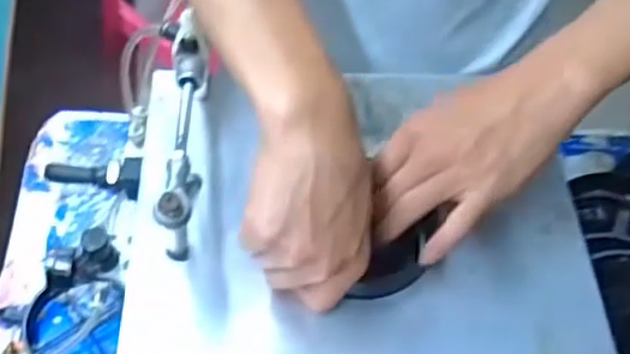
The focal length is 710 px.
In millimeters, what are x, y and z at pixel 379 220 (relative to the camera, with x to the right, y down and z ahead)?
(41, 29, 474)

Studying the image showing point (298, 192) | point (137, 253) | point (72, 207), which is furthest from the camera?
point (72, 207)

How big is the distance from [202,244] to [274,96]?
135mm

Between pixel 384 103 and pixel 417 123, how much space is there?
101 mm

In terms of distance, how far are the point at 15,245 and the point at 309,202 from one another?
38.2cm

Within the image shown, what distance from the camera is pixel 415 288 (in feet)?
1.535

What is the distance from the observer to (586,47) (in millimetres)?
461

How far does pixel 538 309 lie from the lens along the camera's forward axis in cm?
47.3

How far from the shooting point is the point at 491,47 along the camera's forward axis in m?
0.699

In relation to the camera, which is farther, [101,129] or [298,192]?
[101,129]

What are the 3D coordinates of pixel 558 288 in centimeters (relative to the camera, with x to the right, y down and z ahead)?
(15.4, 7.3, 48.5)

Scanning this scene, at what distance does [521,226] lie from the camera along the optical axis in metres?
0.508

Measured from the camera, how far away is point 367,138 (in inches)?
21.12

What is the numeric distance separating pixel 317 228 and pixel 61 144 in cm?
42.1

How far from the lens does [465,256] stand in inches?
19.29

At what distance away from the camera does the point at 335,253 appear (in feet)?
1.305

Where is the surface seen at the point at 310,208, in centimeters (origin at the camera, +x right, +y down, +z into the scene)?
(-0.3, 1.7, 38.8)

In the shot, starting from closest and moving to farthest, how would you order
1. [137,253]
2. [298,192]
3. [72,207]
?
1. [298,192]
2. [137,253]
3. [72,207]

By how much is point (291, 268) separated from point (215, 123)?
7.13 inches

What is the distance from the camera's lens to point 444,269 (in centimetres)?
48.0

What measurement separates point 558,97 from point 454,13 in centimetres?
22.5
